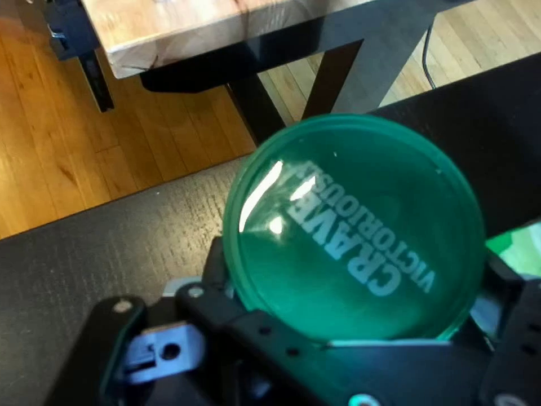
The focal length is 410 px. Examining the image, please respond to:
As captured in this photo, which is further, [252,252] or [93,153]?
[93,153]

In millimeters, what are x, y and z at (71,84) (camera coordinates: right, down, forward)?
(-588, -352, 1220)

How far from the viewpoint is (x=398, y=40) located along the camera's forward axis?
1.575ft

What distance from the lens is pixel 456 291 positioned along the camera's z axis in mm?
136

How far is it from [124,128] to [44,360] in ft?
3.512

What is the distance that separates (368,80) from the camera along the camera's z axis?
1.824ft

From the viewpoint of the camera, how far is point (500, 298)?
0.129m

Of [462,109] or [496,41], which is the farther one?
[496,41]

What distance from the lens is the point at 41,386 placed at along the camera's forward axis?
0.630 feet

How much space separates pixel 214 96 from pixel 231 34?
93.0cm

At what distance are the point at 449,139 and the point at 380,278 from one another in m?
0.166

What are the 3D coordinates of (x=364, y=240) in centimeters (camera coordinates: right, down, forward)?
(3.3, 1.3, 14.4)

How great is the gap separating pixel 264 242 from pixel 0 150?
4.087 feet

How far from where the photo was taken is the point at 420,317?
134 millimetres

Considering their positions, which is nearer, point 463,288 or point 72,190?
point 463,288

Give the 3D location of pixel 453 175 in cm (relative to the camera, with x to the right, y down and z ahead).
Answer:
(6.6, -1.0, 15.0)

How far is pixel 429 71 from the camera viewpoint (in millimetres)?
1390

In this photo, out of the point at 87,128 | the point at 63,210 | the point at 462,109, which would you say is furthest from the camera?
the point at 87,128

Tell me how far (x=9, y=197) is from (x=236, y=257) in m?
1.168

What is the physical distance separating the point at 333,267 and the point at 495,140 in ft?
0.640

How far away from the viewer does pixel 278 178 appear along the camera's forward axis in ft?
0.492

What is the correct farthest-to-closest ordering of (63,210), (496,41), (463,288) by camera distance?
(496,41) → (63,210) → (463,288)

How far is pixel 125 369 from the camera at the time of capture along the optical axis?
9.4 centimetres
